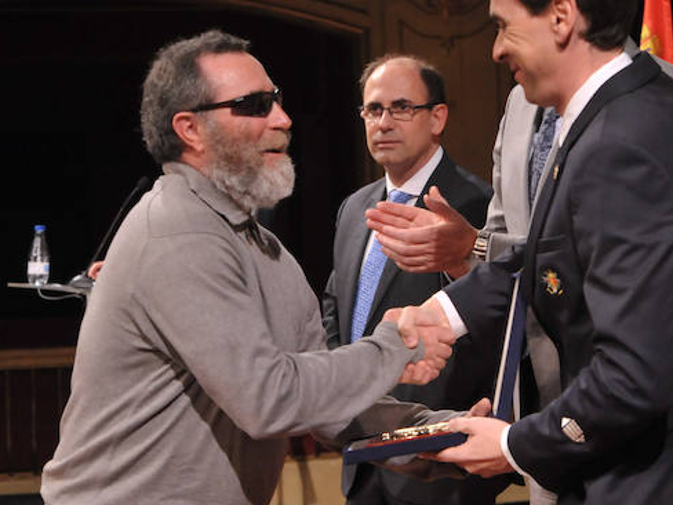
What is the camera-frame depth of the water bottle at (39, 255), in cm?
518.8
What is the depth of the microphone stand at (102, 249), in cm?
433.2
